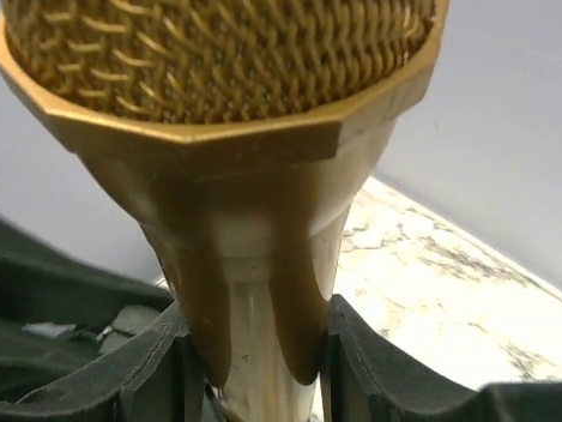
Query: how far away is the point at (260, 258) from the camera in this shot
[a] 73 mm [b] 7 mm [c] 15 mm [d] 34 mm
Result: [a] 73 mm
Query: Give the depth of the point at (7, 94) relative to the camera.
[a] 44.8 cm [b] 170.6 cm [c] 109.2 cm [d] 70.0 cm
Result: [a] 44.8 cm
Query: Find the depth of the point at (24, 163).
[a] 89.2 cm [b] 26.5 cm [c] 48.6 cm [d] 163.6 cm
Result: [c] 48.6 cm
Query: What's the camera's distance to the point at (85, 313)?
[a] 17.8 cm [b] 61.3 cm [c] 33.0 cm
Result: [a] 17.8 cm
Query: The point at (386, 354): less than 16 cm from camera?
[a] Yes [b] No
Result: [a] Yes
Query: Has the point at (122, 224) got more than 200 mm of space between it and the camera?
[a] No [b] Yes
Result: [b] Yes
